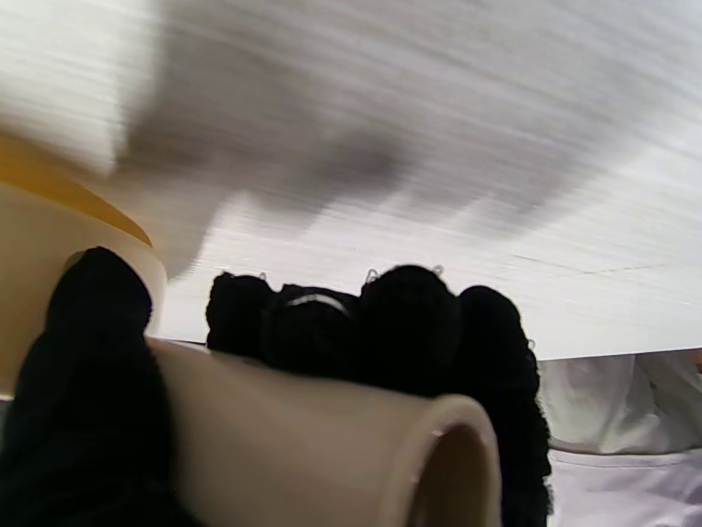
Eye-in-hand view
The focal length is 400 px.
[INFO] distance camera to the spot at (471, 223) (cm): 12
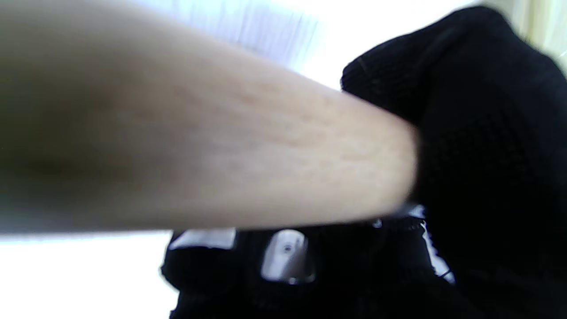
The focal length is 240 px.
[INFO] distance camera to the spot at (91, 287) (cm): 18
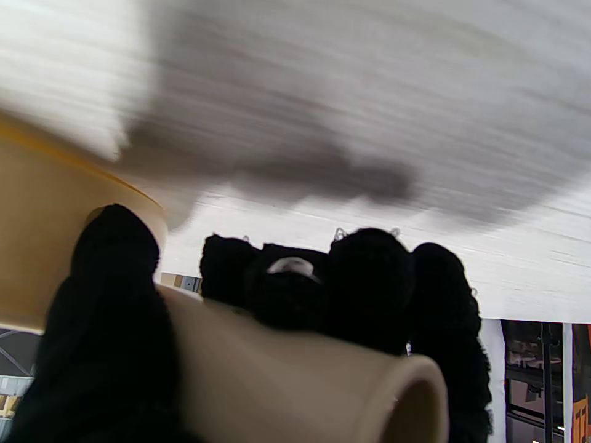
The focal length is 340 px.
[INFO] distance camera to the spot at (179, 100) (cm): 7
